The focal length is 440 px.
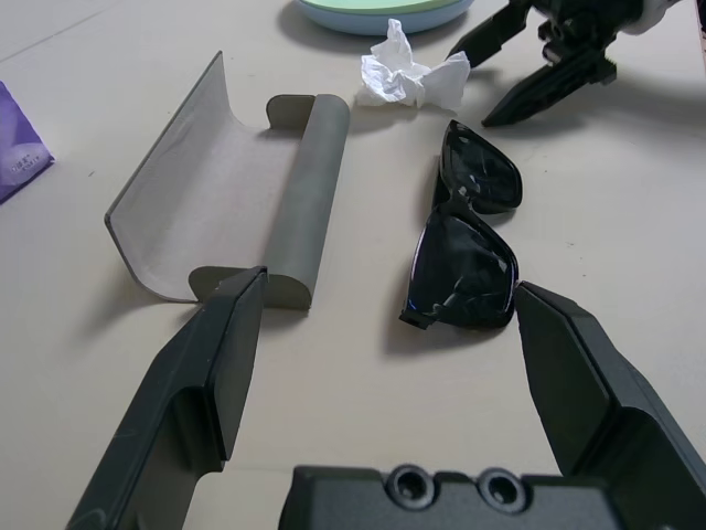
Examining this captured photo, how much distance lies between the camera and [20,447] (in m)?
0.176

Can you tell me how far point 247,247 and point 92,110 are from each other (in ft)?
0.702

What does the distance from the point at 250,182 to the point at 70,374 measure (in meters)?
0.144

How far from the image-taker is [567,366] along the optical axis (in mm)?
94

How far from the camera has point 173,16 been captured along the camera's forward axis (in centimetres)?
46.1

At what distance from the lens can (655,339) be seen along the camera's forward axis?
19.3 centimetres

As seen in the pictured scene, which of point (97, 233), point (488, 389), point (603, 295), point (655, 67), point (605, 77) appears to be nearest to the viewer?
point (488, 389)

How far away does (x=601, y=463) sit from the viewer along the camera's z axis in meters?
0.084

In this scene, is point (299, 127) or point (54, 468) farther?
point (299, 127)

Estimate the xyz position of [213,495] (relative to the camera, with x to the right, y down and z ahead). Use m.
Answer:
(-0.052, 0.085, 0.161)

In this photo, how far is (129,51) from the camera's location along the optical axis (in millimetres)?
411

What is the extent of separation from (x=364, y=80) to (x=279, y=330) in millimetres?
185

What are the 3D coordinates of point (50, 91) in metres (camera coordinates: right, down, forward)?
(-0.257, -0.150, 0.366)

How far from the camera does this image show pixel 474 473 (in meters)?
0.162

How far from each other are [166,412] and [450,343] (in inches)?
5.73

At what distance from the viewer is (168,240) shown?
23.1 centimetres

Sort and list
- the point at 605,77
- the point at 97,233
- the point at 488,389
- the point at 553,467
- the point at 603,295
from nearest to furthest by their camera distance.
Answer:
the point at 553,467 → the point at 488,389 → the point at 603,295 → the point at 97,233 → the point at 605,77

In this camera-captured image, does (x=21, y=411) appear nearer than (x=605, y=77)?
Yes

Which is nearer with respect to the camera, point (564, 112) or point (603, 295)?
point (603, 295)

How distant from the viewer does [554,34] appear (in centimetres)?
30.1

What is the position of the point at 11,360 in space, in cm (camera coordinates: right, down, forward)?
(-15.9, 4.4, 20.1)

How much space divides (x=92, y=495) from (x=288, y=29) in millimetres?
452

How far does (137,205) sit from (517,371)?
0.186m
